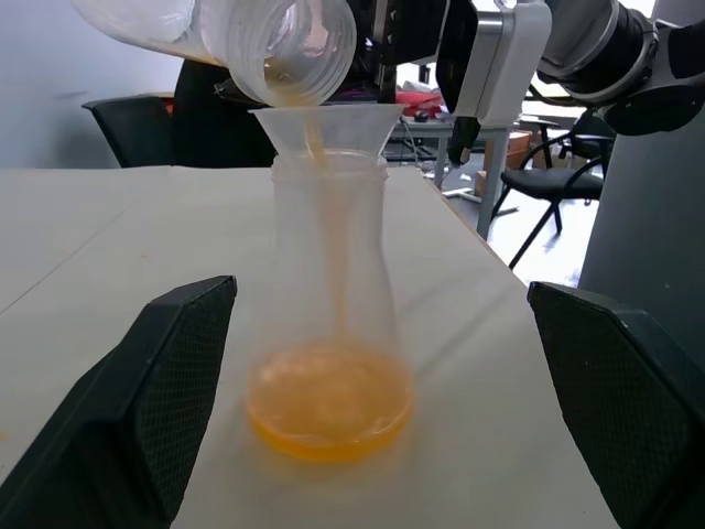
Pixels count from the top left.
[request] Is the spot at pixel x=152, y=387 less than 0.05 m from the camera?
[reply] no
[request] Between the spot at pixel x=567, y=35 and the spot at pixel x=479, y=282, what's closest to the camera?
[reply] the spot at pixel x=567, y=35
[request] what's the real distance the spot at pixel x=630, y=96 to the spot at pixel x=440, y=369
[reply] about 0.227 m
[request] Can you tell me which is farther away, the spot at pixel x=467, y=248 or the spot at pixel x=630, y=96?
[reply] the spot at pixel x=467, y=248
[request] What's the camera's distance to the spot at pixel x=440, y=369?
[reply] about 0.265 m
